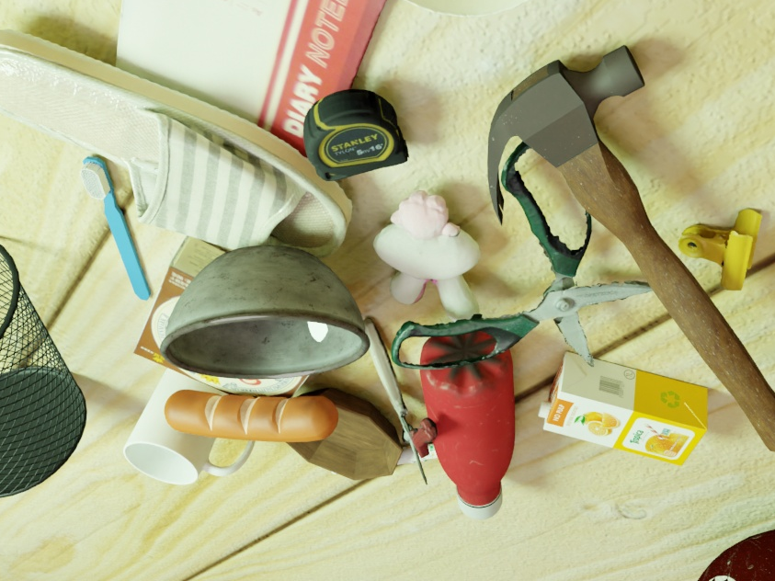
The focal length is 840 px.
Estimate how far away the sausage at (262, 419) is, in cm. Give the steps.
Opposite edges: (164, 413), (338, 420)
Physical size across the line of sight ≈ 15.3 cm
Size in the image = √((338 - 164)² + (420 - 413)²) = 174 px
Depth = focal length · physical size / size in the image = 840 · 15.3 / 174 = 73.9 cm
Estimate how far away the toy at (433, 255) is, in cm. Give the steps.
Opposite edges: (414, 192), (414, 303)
Physical size across the line of sight ≈ 8.0 cm
Size in the image = 303 - 192 = 111 px
Depth = focal length · physical size / size in the image = 840 · 8.0 / 111 = 60.5 cm
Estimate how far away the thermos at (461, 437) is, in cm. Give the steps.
Opposite edges: (466, 334), (471, 518)
Physical size across the line of sight ≈ 15.9 cm
Size in the image = √((471 - 466)² + (518 - 334)²) = 184 px
Depth = focal length · physical size / size in the image = 840 · 15.9 / 184 = 72.6 cm
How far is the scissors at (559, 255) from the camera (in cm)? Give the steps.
Opposite edges: (527, 148), (392, 362)
Physical size across the line of sight ≈ 17.4 cm
Size in the image = √((527 - 392)² + (362 - 148)²) = 253 px
Depth = focal length · physical size / size in the image = 840 · 17.4 / 253 = 57.8 cm
